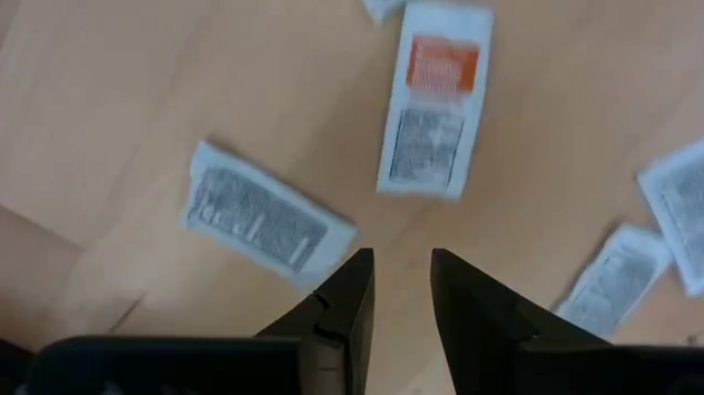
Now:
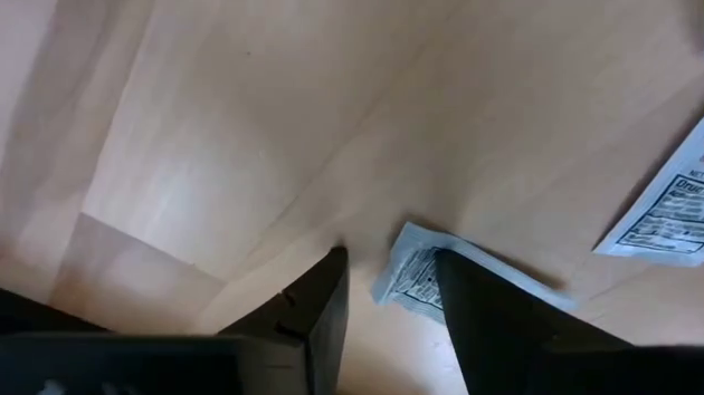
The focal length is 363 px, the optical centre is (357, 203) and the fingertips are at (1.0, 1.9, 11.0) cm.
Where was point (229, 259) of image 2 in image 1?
[84, 222]
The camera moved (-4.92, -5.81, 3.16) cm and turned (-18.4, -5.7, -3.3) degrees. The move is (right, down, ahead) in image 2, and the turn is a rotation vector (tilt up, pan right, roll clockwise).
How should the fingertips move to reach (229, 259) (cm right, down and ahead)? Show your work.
Match in image 1: (84, 222)
Lens distortion: small
Without the rotation = (84, 222) rotated by (18.4, 5.7, 3.3) degrees = (130, 91)
Disparity in y = 91 - 259 = -168 px
Pixels from centre = 91 - 203 = -112 px
Depth = (focal length * move down - pixels from centre * move ahead) / disparity = (363 * (-5.81) - (-112) * 3.16) / (-168) = (-2109.03 - (-353.92)) / (-168) = -1755.11 / (-168) = 10.4 cm
Right of the camera = (x - centre x) * depth / focal length = (229 - 357) * 10.4 / 363 = -3.7 cm
Down from the camera = (y - centre y) * depth / focal length = (259 - 203) * 10.4 / 363 = 1.6 cm
Offset = (right, down, depth) - fingertips = (-3.7, 1.6, 10.4) - (1.0, 1.9, 11.0) = (-4.7, -0.3, -0.6) cm
Would closing now pinch that exact spot? maybe
